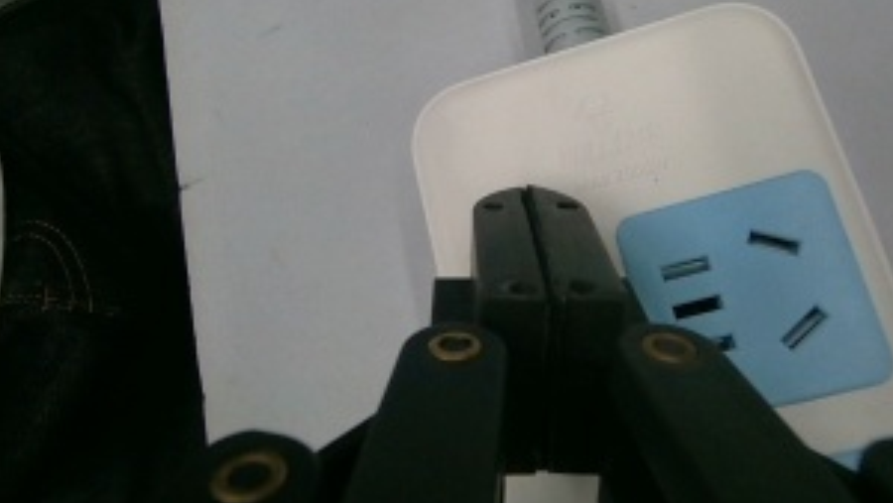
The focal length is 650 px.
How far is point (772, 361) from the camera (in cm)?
9.9
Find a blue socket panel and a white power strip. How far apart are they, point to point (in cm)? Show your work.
Blue socket panel: pixel (760, 284), depth ≈ 10.2 cm
White power strip: pixel (653, 200), depth ≈ 10.8 cm
Offset in the image plane ≈ 2.0 cm
Depth offset = 10.8 - 10.2 = 0.6 cm
Straight-line distance = √(offset in the image plane² + depth offset²) = √(2.0² + 0.6²) = 2.1 cm
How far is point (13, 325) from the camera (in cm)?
25.5
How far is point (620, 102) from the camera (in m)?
0.11
